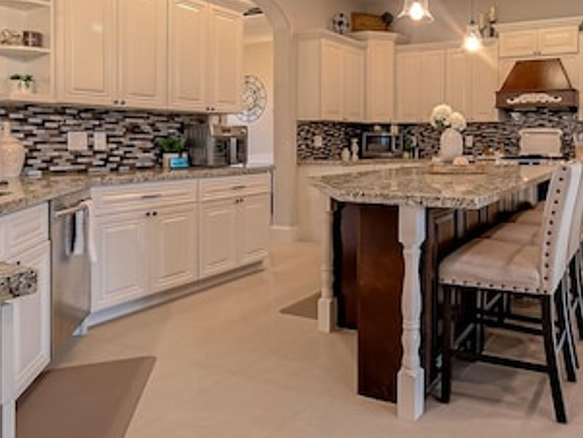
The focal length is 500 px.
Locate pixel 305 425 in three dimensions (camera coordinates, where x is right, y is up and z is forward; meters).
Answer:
(0.09, -0.79, 2.16)

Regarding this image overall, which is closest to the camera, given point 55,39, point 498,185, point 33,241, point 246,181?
point 498,185

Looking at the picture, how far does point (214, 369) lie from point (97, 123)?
2072 millimetres

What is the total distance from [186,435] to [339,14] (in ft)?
16.3

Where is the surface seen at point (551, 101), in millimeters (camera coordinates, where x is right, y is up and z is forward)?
(2608, 1163, 4496)

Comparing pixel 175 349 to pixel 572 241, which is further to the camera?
pixel 175 349

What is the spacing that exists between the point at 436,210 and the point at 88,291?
2.10 m

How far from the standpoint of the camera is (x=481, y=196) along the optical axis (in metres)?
1.80

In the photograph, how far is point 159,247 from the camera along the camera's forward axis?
362cm

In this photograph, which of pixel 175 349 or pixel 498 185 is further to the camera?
pixel 175 349

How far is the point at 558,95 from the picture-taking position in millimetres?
4456

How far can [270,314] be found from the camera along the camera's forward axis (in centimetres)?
343

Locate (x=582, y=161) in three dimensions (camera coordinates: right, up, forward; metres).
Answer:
(1.28, 0.24, 1.96)

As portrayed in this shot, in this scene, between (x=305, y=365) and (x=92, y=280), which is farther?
(x=92, y=280)

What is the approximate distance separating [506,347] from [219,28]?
3.21 meters

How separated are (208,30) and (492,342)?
122 inches

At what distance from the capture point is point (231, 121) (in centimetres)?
852

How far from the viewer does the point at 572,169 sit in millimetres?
1787

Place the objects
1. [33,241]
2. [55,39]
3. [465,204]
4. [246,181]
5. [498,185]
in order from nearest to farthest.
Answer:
1. [465,204]
2. [498,185]
3. [33,241]
4. [55,39]
5. [246,181]

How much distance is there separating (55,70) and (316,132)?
9.62 ft

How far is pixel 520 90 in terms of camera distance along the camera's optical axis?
4686 mm

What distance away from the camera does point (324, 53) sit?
527 centimetres

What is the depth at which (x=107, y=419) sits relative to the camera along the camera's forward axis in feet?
7.88
